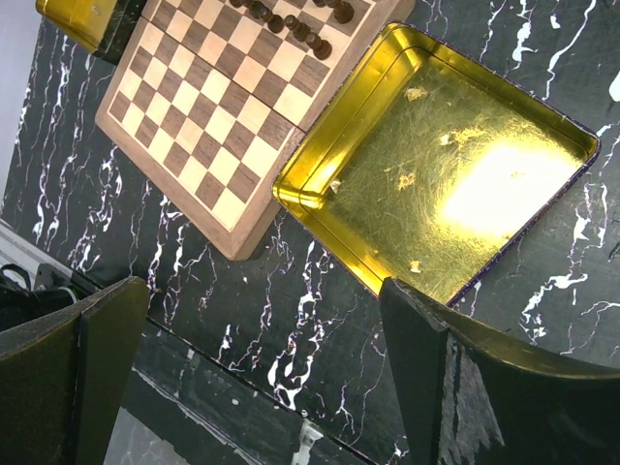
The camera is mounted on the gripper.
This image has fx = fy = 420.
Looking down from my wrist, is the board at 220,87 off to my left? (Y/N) Y.
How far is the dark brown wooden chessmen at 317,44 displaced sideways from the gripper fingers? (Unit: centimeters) 4.1 cm right.
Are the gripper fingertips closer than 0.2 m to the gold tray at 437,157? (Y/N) N.
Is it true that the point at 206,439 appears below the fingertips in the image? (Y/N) Y.
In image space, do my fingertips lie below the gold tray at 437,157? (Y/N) Y.
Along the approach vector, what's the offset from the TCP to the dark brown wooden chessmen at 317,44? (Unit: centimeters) 26.9 cm.
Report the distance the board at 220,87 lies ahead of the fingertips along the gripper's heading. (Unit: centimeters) 31.1 cm.
